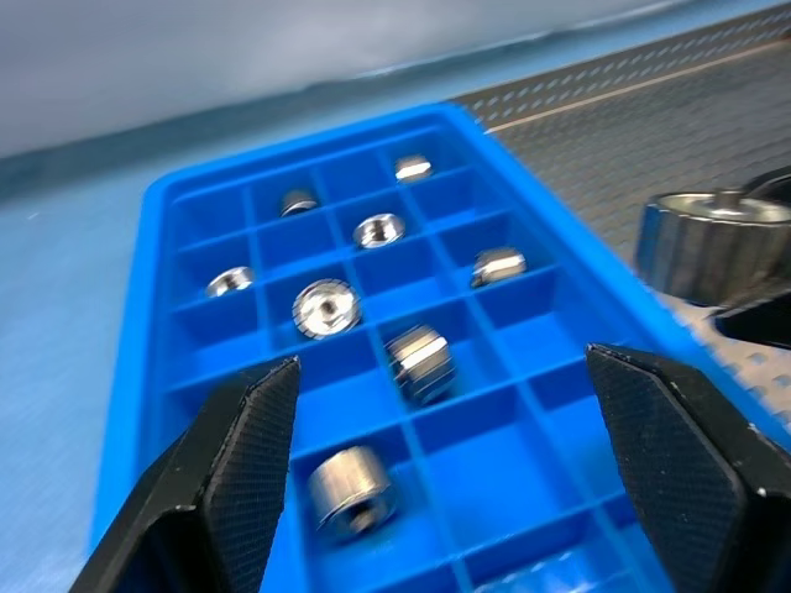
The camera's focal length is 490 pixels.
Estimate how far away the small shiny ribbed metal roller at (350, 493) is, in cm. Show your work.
True size ≈ 3.4 cm
Endpoints: (337, 452), (364, 533)
Apparent size = sqrt((364 - 337)^2 + (533 - 452)^2) = 85 px
Distance from the camera = focal length * true size / apparent size = 490 * 3.4 / 85 = 19.6 cm
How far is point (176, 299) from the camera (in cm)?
27.9
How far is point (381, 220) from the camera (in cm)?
32.2
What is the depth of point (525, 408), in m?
0.211
